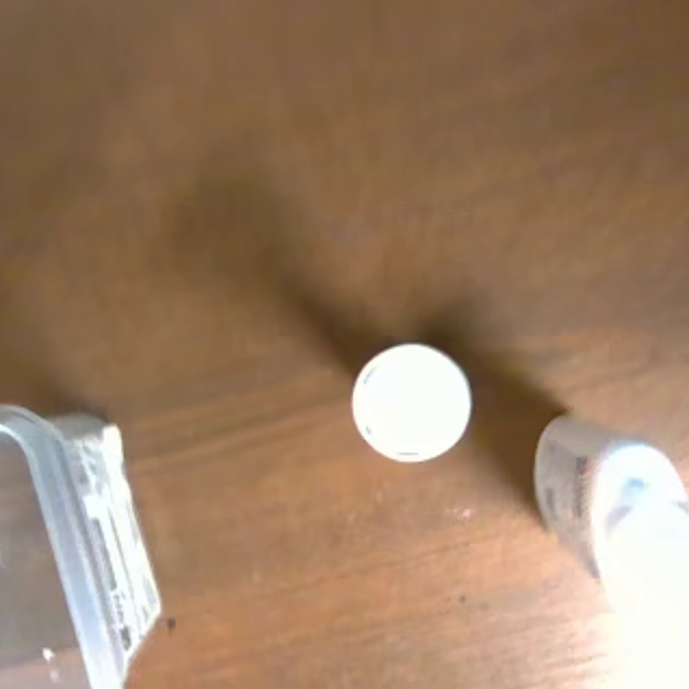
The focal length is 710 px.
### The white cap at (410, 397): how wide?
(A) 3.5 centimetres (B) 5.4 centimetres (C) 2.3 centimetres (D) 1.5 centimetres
(A) 3.5 centimetres

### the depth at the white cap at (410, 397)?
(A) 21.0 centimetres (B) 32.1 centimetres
(A) 21.0 centimetres

